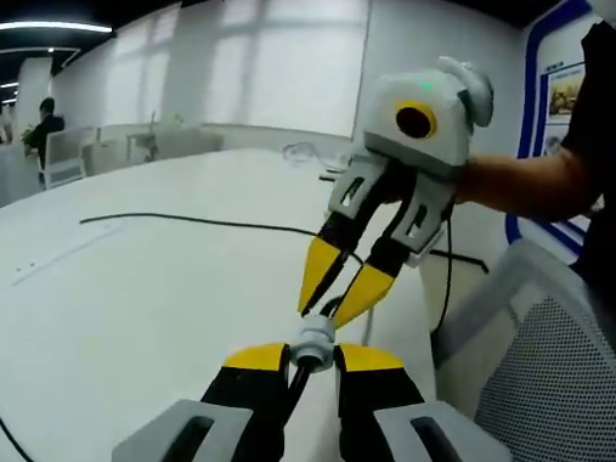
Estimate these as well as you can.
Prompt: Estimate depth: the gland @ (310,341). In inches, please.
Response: About 4.6 inches from the camera.

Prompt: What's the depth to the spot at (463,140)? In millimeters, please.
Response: The camera is 134 millimeters from the spot at (463,140).

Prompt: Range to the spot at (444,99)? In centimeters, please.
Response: I'd say 12.1 centimeters.

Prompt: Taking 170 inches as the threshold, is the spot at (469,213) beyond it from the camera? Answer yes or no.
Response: No

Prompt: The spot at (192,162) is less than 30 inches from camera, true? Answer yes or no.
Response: No

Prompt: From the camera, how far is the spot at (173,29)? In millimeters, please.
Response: That's 2172 millimeters.

